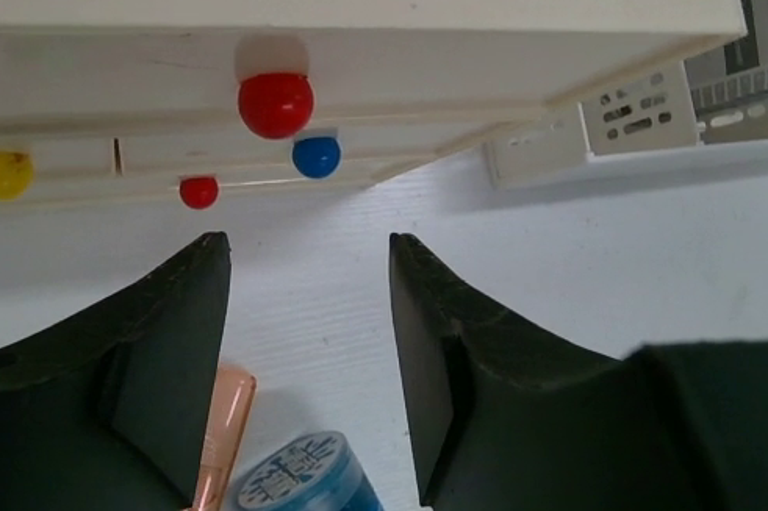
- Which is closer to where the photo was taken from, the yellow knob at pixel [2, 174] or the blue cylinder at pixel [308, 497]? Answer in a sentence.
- Measured from the camera, the closer of the yellow knob at pixel [2, 174] and the blue cylinder at pixel [308, 497] is the yellow knob.
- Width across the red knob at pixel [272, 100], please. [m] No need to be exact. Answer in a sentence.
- The estimated width of the red knob at pixel [272, 100] is 0.02 m.
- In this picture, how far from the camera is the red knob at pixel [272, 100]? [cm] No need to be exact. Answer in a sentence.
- The distance from the camera to the red knob at pixel [272, 100] is 15 cm.
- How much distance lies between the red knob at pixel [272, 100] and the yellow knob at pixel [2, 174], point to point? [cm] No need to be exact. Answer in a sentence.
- The segment joining the red knob at pixel [272, 100] and the yellow knob at pixel [2, 174] has a length of 11 cm.
